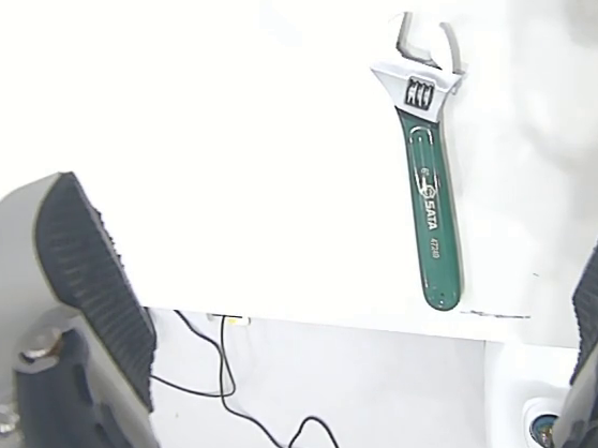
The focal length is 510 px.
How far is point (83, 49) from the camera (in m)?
0.296
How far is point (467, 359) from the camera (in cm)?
103.8
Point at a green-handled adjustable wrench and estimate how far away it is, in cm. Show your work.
Pixel: (420, 80)
Edge pixels: (404, 12), (459, 256)
Apparent span = √((459 - 404)² + (256 - 12)²) = 250 px
True span ≈ 12.5 cm
Depth = focal length · true span / apparent span = 510 · 12.5 / 250 = 25.5 cm
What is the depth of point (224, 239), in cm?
31.8
